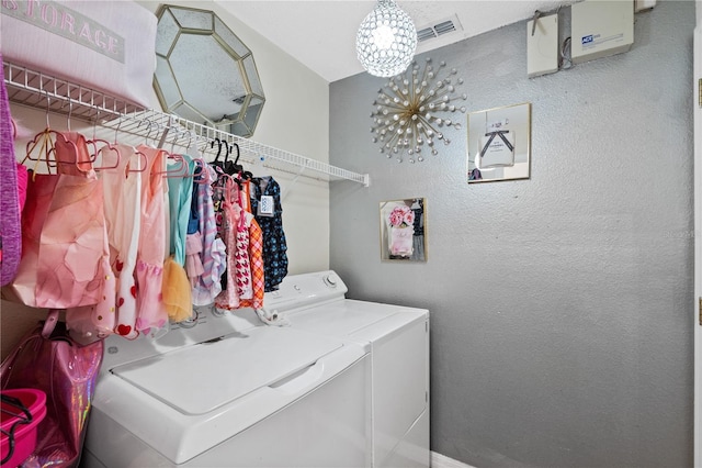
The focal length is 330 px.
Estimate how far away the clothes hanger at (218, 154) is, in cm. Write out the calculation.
Endpoints: (223, 139), (223, 171)
Real size ≈ 12.7 cm
Size in the image = 171 - 139 = 32 px
Depth = focal length * real size / size in the image = 330 * 12.7 / 32 = 131.0 cm
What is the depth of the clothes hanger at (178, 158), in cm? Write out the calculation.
Endpoints: (168, 128), (168, 178)
Real size ≈ 16.5 cm
Size in the image = 178 - 128 = 50 px
Depth = focal length * real size / size in the image = 330 * 16.5 / 50 = 108.9 cm
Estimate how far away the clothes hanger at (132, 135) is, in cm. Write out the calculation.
Endpoints: (141, 110), (141, 171)
Real size ≈ 18.7 cm
Size in the image = 171 - 110 = 61 px
Depth = focal length * real size / size in the image = 330 * 18.7 / 61 = 101.2 cm
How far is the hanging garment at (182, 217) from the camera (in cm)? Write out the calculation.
Endpoints: (187, 156), (177, 263)
Real size ≈ 35.2 cm
Size in the image = sqrt((187 - 177)^2 + (263 - 156)^2) = 107 px
Depth = focal length * real size / size in the image = 330 * 35.2 / 107 = 108.6 cm
